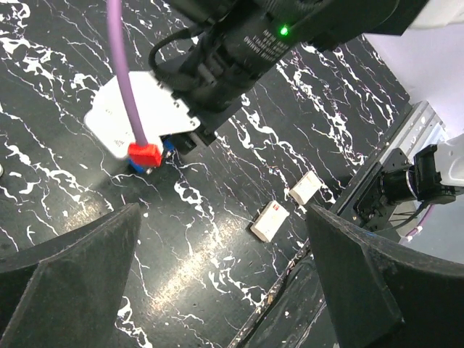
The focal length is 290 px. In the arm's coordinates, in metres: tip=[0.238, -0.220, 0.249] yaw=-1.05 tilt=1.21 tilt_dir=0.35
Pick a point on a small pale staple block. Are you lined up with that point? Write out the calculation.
Small pale staple block: pixel (274, 214)
Spot straight below the gripper: (147, 241)
Gap right in the picture ≈ 0.174 m
Gap up in the picture ≈ 0.043 m
Picture right, in the arm's axes = (cos(yaw), sin(yaw)) = (cos(-1.05), sin(-1.05)) = (0.498, -0.867)
Picture up, in the arm's axes = (-sin(yaw), cos(yaw)) = (0.867, 0.498)
Move = gap right · picture right + gap up · picture up = 0.174 · (0.498, -0.867) + 0.043 · (0.867, 0.498) = (0.124, -0.129) m
New position = tip + move = (0.238, -0.220) + (0.124, -0.129) = (0.362, -0.349) m
Distance to move = √(0.124² + (-0.129)²) = 0.179 m
Lined up (within 0.02 m)? 0.179 ≥ 0.02, so no
